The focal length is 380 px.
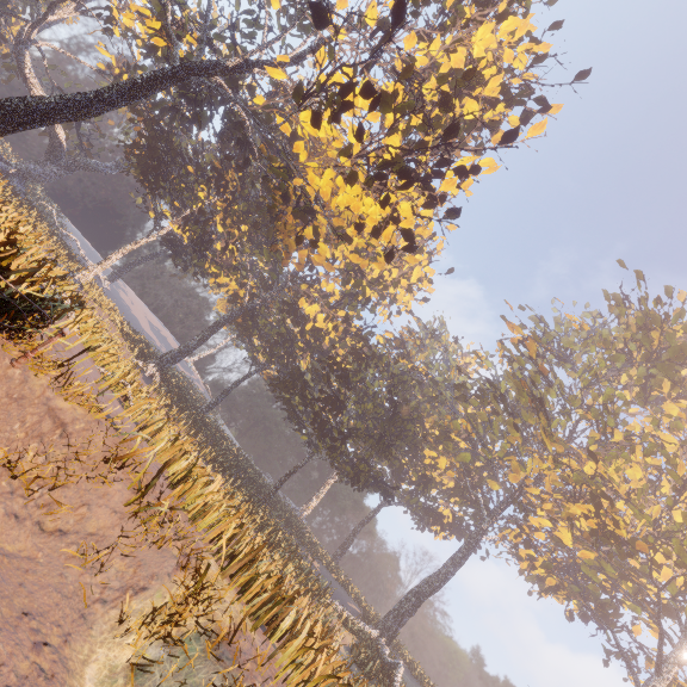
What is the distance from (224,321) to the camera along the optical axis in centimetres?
4073

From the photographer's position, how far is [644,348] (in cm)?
3453

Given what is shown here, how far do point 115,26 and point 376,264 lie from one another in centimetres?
3591

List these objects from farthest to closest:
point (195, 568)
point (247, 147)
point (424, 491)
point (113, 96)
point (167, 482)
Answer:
point (424, 491) → point (247, 147) → point (113, 96) → point (167, 482) → point (195, 568)

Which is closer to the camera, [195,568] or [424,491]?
[195,568]

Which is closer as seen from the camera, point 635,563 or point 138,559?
point 138,559

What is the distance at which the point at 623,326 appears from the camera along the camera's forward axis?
39.2 m

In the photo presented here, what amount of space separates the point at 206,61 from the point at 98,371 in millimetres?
14670

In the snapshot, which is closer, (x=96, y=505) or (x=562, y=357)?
(x=96, y=505)

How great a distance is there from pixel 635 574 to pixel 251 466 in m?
36.3

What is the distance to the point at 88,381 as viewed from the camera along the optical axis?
392 inches

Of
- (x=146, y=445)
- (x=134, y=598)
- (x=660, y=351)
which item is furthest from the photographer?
(x=660, y=351)

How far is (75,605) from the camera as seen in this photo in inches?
218

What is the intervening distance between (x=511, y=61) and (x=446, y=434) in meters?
33.0

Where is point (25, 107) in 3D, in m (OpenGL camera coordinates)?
(-11.80, 8.74, -13.75)

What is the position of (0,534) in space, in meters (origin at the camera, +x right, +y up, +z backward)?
(-4.97, -2.77, -5.31)

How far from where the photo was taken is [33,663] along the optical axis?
14.1 feet

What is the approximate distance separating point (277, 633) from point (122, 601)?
4752 millimetres

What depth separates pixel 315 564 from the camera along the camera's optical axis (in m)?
36.6

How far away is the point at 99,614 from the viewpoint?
18.9 feet

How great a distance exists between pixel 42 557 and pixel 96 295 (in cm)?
3889

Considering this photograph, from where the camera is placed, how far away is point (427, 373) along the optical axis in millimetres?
37299

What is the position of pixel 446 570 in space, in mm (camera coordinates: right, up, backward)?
(8323, -18466, -31274)
